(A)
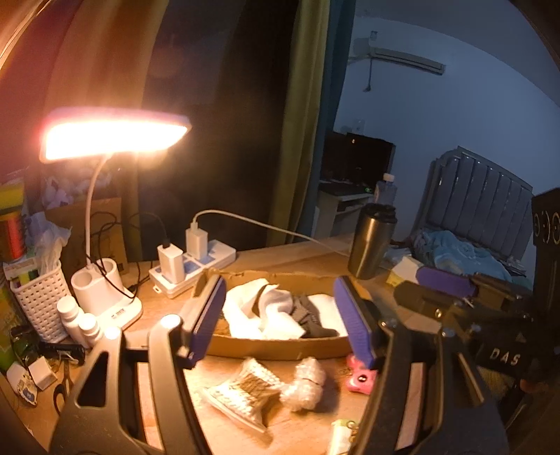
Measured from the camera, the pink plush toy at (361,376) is 22 cm away.
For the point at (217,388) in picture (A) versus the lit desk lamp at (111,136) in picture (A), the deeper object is the point at (217,388) in picture (A).
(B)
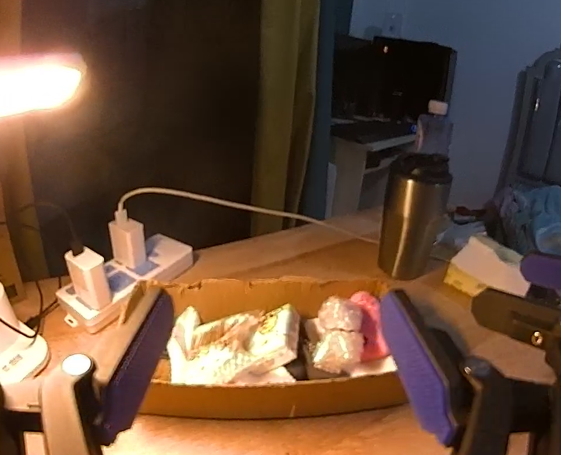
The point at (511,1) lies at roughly 140 cm from the camera.
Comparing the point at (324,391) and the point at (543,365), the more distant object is the point at (543,365).
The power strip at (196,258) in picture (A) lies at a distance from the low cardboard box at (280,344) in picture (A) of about 26 cm.
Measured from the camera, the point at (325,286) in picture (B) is 37 cm away.
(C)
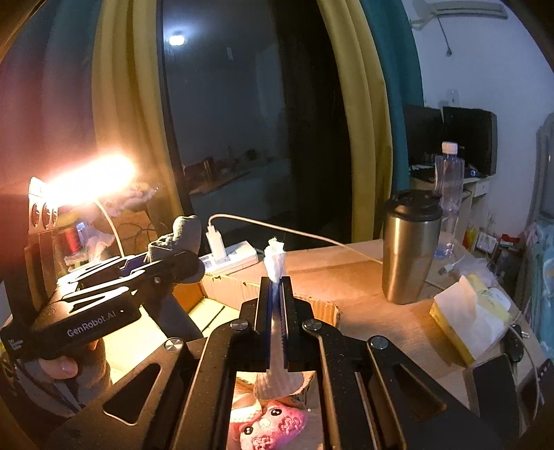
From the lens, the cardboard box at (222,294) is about 35 cm away.
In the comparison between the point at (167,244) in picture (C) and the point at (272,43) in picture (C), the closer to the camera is the point at (167,244) in picture (C).
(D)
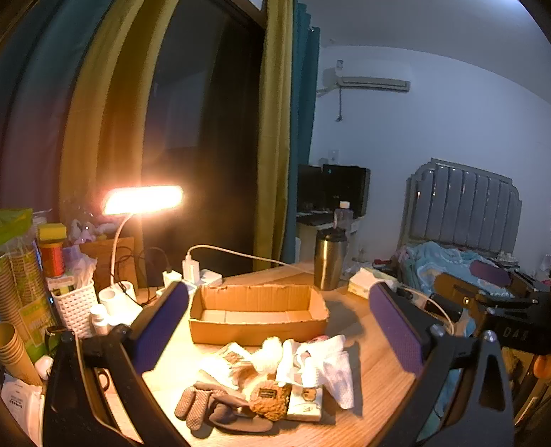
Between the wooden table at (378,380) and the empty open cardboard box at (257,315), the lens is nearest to the wooden table.
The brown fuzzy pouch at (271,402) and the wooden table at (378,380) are 19 cm apart.
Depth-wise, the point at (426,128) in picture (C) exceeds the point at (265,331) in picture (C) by 94 cm.
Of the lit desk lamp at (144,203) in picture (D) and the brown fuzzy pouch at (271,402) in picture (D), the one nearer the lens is the brown fuzzy pouch.
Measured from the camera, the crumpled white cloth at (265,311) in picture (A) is 28 cm away.
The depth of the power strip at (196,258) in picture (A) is 41 cm.
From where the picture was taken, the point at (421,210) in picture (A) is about 177 cm away.
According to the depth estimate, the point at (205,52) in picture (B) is 85 cm from the camera.
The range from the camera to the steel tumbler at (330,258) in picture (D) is 56 cm.
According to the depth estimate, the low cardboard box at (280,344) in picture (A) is 23 cm from the camera.
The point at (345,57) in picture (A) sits 124 cm from the camera.
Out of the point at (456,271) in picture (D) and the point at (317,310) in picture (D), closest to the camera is the point at (317,310) in picture (D).
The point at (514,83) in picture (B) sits 160 cm from the camera.
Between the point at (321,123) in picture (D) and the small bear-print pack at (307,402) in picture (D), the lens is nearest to the small bear-print pack at (307,402) in picture (D).
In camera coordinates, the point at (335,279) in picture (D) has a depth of 59 cm.
